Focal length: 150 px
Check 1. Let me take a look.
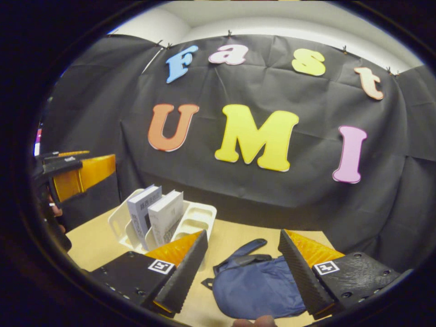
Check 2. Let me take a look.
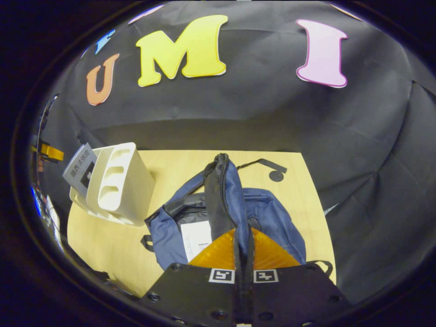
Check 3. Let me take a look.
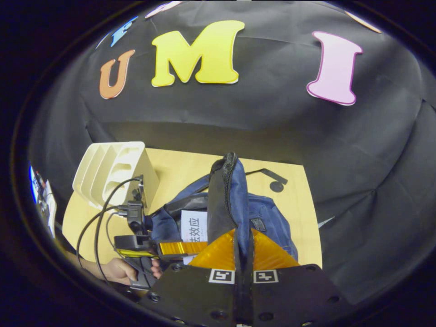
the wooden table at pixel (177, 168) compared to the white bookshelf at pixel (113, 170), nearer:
The white bookshelf.
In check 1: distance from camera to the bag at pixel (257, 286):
276mm.
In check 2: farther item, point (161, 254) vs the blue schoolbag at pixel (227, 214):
Point (161, 254).
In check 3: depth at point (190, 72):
441mm.
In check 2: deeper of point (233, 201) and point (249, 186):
Point (249, 186).
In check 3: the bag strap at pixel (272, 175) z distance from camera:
580mm.
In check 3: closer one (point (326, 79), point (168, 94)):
Point (326, 79).
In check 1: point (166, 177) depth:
828mm.
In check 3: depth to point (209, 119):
544mm.
